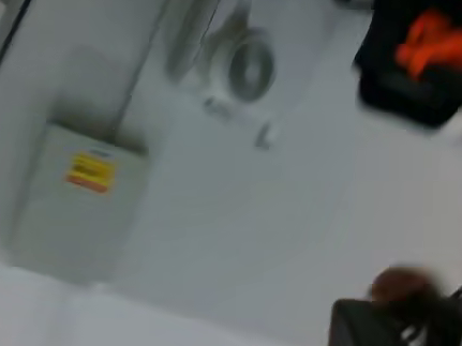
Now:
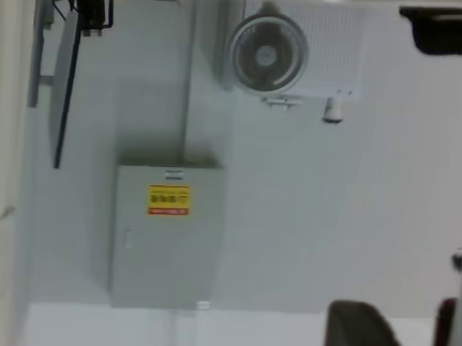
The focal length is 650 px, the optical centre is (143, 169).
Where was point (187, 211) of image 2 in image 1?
[104, 189]
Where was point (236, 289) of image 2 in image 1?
[128, 279]
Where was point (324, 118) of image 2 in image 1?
[258, 139]
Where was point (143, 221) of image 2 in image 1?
[59, 186]
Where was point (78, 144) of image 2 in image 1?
[16, 92]
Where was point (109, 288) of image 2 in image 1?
[9, 244]
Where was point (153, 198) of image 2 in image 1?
[76, 167]
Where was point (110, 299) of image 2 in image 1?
[3, 255]
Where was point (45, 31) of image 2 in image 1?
out of view
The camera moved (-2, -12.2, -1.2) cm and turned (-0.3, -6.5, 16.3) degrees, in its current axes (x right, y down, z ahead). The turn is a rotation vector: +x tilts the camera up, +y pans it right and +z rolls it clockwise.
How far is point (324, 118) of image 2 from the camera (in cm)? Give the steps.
Match in image 1: (258, 139)
Lens distortion: small
Without the rotation = (258, 139) rotated by (0.3, 6.5, -16.3) degrees = (321, 92)
Disparity in y = 92 - 118 = -26 px
Pixels from centre = 92 - 169 = -77 px
Depth = (focal length × move down - pixels from centre × move ahead) / disparity = (650 × (-12.2) - (-77) × (-1.2)) / (-26) = (-7930 - 92.4) / (-26) = -8022.4 / (-26) = 308.6 cm
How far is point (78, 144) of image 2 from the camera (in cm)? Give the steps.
Match in image 1: (16, 92)
Lens distortion: small
Without the rotation = (16, 92) rotated by (0.3, 6.5, -16.3) degrees = (74, 118)
Disparity in y = 118 - 144 = -26 px
Pixels from centre = 118 - 169 = -51 px
Depth = (focal length × move down - pixels from centre × move ahead) / disparity = (650 × (-12.2) - (-51) × (-1.2)) / (-26) = (-7930 - 61.2) / (-26) = -7991.2 / (-26) = 307.4 cm
